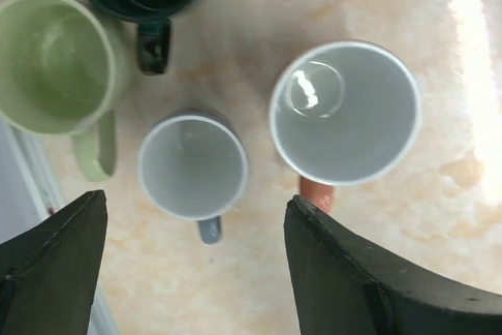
1. To centre the pale green mug, which direction would be counterproductive to pan, right or left?
[1] right [2] left
[1] right
2. If the camera pans left, will the pale green mug drift toward the middle of the frame?
[1] yes [2] no
[1] yes
